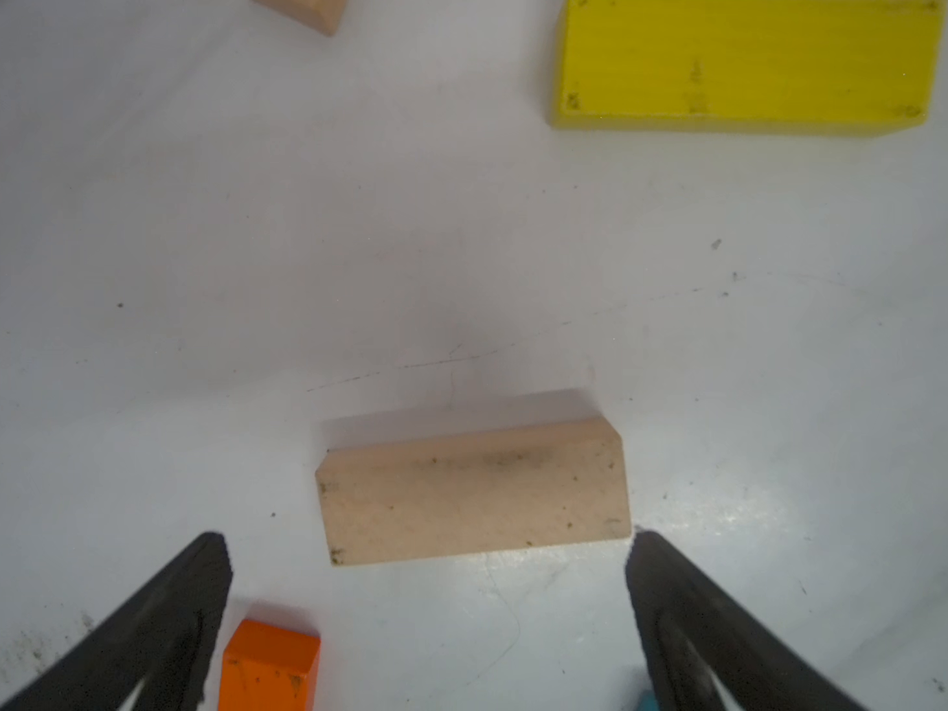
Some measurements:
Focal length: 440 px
Please say if the beige block at pixel (520,488) is on the left or right of the tool.
A) right
B) left

A

For this frame, decide whether the end effector is aligned with the yellow block at pixel (671,61) to within 2 inches.
A) No
B) Yes

A

Compute the distance along the gripper's forward axis from the finger tips to the beige block at pixel (520,488). Round it.

1 inch.

